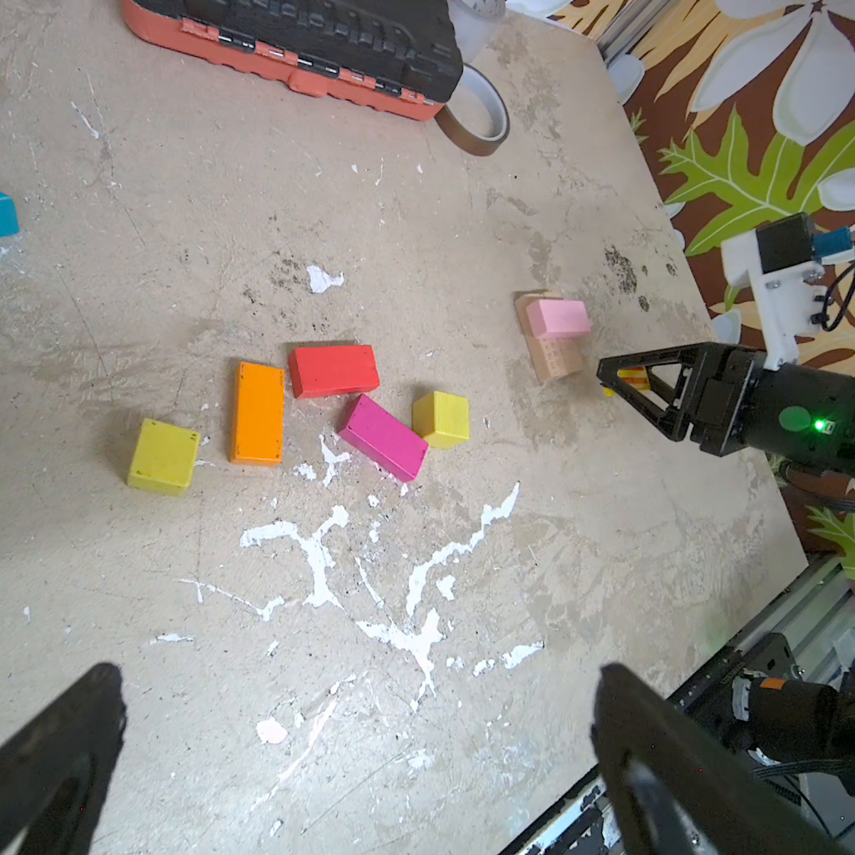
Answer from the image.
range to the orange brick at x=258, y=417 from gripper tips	21.3 centimeters.
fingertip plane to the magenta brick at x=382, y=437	22.6 centimeters.
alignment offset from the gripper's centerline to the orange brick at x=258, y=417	5.7 centimeters left, 4.1 centimeters down.
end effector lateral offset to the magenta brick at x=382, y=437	2.0 centimeters right.
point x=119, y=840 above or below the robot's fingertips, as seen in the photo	Below.
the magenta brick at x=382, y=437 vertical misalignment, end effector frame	6.8 centimeters down.
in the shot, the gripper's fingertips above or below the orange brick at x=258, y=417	Below.
